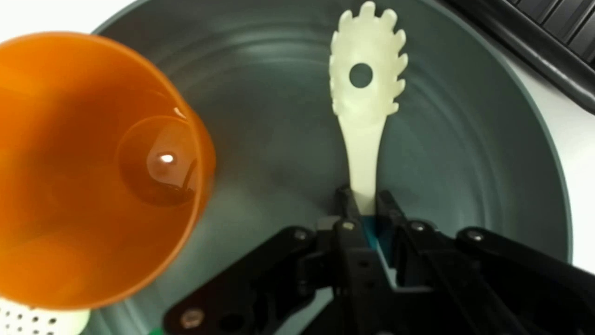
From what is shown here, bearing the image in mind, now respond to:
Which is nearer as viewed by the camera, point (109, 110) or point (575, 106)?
point (109, 110)

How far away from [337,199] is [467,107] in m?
0.074

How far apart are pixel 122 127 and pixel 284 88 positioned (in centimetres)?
8.2

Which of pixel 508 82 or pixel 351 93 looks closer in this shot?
pixel 508 82

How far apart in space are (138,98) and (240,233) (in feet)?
0.268

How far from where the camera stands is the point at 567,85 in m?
0.157

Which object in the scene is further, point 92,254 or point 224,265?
point 224,265

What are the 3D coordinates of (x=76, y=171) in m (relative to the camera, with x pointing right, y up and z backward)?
(-0.095, -0.001, -0.145)

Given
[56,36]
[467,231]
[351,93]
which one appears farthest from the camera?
[351,93]

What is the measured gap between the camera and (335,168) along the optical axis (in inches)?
7.01

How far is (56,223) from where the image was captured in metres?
0.128

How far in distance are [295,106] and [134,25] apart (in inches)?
3.23

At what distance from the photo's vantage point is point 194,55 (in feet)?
0.552

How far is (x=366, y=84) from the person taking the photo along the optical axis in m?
0.166

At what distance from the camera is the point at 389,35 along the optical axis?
15.7 cm

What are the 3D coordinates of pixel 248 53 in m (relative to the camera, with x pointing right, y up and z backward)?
(-0.026, 0.058, -0.171)

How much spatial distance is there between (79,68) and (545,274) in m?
0.159

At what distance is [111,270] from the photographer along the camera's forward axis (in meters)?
0.118

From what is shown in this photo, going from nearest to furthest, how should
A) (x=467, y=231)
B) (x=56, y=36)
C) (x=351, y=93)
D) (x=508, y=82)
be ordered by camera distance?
(x=56, y=36) < (x=467, y=231) < (x=508, y=82) < (x=351, y=93)

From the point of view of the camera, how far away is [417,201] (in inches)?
6.97

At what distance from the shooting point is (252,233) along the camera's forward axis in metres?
0.180

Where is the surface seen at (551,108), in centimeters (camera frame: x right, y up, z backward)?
(13.5, 3.3, -18.3)

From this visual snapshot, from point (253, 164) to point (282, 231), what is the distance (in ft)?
0.207
